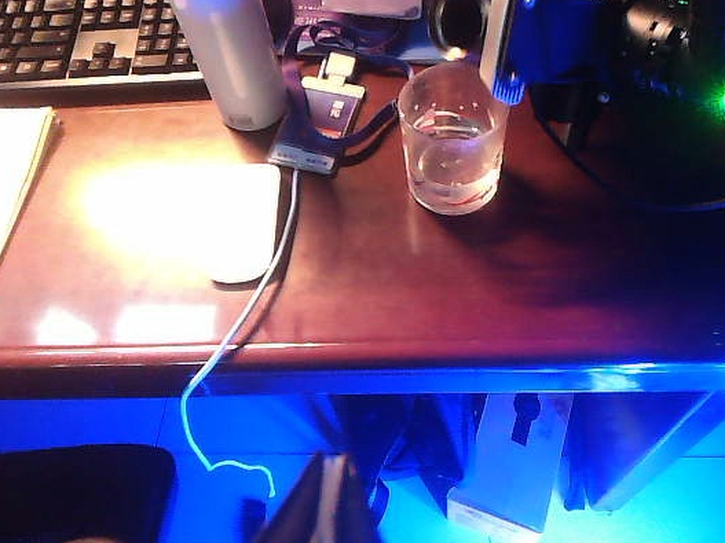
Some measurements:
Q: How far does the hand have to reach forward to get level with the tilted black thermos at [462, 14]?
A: ~343 mm.
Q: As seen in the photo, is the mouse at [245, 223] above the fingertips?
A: Yes.
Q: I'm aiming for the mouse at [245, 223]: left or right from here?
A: Left.
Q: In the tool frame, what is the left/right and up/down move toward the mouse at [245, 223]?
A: 111 mm to the left and 165 mm down.
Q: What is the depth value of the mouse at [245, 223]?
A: ~493 mm.
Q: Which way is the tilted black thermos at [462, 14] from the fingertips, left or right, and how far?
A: 50 mm to the right.
